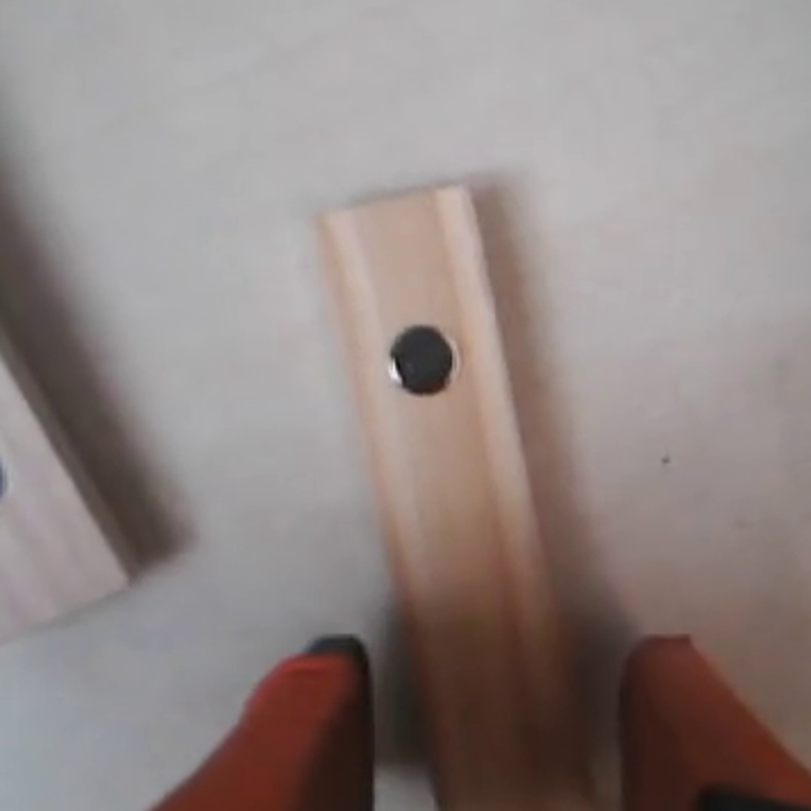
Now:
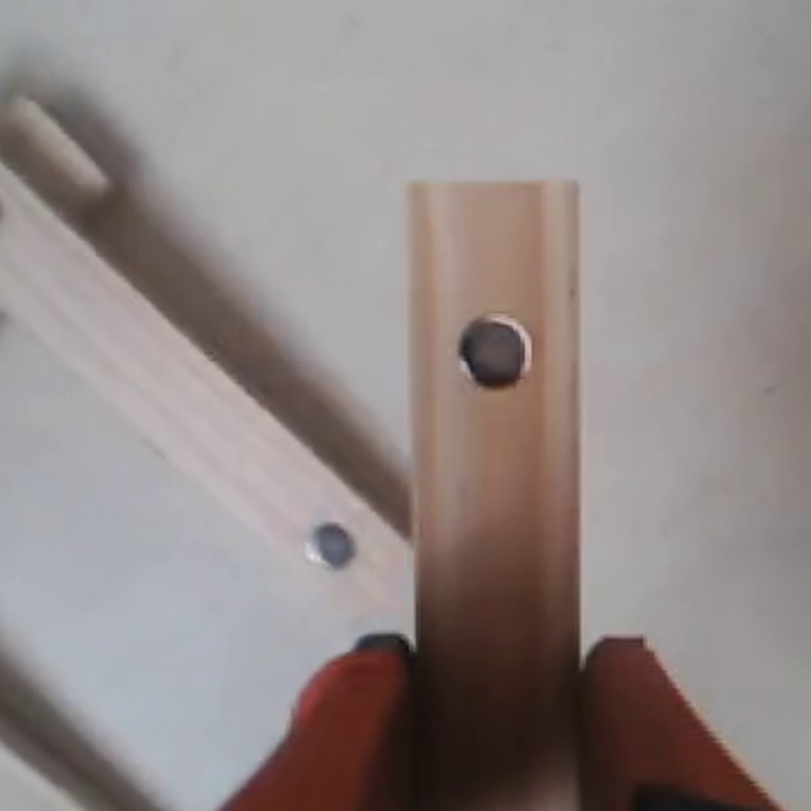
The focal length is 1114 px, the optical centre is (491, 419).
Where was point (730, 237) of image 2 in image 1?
[669, 240]
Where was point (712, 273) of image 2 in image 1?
[631, 279]
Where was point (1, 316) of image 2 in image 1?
out of view
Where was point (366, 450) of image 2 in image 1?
[71, 354]
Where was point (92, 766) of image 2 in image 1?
out of view
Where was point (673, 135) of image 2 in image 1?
[645, 77]
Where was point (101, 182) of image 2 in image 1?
out of view
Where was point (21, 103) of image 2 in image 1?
out of view
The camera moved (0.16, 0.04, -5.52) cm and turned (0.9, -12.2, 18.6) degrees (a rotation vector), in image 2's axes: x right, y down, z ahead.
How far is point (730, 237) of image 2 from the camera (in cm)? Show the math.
Match in image 1: (669, 240)
Lens distortion: small
With the camera's turn undone = (669, 240) rotated by (-0.9, 12.2, -18.6) degrees = (850, 159)
Disparity in x = 850 - 730 = 120 px
Pixels from centre = 850 - 491 = 359 px
Depth = (focal length · move right - pixels from centre · move ahead) / disparity = (1114 · 0.16 - 359 · (-5.52)) / 120 = (178.24 - (-1981.68)) / 120 = 2159.92 / 120 = 18.0 cm
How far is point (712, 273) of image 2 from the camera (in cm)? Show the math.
Match in image 1: (631, 279)
Lens distortion: small
With the camera's turn undone = (631, 279) rotated by (-0.9, 12.2, -18.6) degrees = (825, 212)
Disparity in x = 825 - 712 = 113 px
Pixels from centre = 825 - 491 = 334 px
Depth = (focal length · move right - pixels from centre · move ahead) / disparity = (1114 · 0.16 - 334 · (-5.52)) / 113 = (178.24 - (-1843.68)) / 113 = 2021.92 / 113 = 17.9 cm
